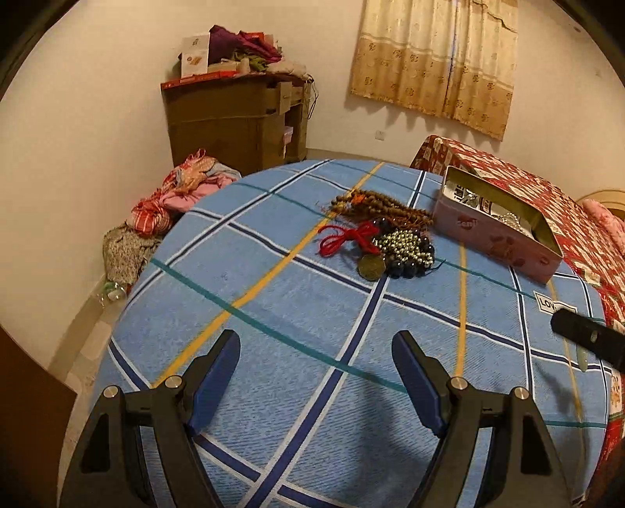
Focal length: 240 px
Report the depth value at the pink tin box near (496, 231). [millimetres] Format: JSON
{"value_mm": 224}
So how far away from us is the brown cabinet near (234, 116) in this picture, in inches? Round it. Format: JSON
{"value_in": 36}
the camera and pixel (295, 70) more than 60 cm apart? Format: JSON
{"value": true}
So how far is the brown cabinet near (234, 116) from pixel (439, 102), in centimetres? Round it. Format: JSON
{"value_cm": 170}
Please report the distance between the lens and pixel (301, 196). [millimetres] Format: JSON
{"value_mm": 282}
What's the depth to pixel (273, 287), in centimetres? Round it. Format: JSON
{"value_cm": 18}
